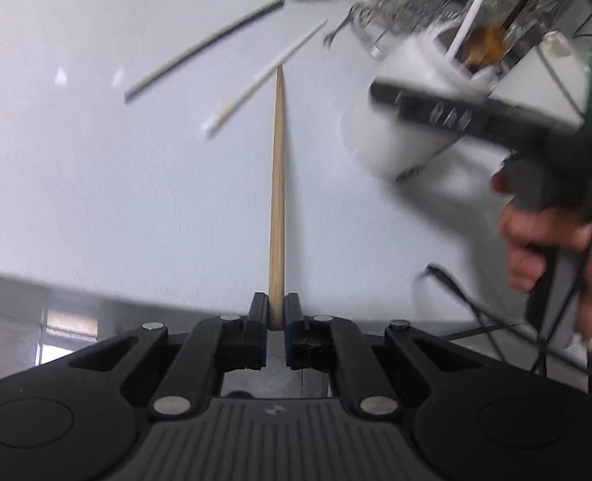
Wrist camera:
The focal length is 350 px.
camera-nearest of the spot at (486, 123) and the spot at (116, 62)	spot at (486, 123)
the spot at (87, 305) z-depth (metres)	0.186
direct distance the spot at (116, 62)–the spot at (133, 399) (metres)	0.278
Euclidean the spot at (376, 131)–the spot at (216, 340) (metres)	0.224
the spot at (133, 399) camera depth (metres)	0.066
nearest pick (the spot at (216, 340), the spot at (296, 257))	spot at (216, 340)
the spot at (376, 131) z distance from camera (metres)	0.265
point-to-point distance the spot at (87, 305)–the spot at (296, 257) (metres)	0.142
